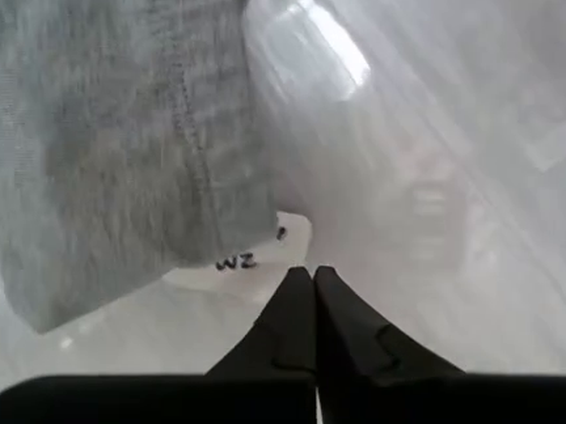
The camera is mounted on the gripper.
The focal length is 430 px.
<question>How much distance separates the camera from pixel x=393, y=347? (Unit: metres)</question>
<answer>0.07</answer>
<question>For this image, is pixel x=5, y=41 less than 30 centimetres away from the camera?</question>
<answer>yes</answer>
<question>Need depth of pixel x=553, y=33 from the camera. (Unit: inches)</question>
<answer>5</answer>
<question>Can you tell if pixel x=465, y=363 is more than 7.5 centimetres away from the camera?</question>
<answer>yes</answer>
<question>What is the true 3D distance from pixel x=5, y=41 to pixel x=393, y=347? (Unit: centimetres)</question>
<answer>16</answer>
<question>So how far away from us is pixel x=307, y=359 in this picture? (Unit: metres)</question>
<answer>0.06</answer>
